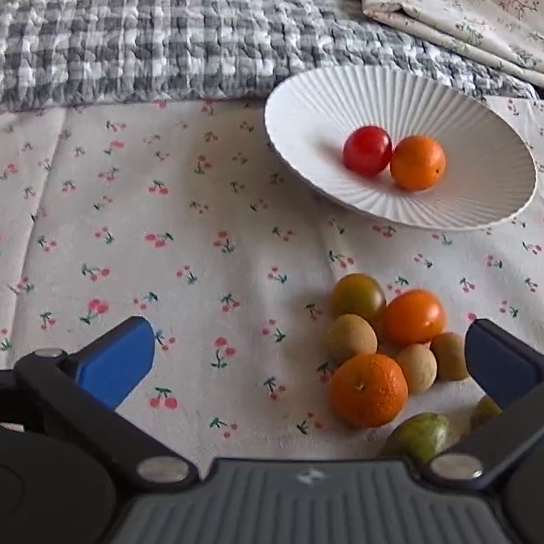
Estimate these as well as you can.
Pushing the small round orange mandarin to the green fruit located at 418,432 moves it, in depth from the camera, closer
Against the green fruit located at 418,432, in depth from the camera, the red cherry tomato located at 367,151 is farther.
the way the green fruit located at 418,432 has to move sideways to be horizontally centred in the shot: left.
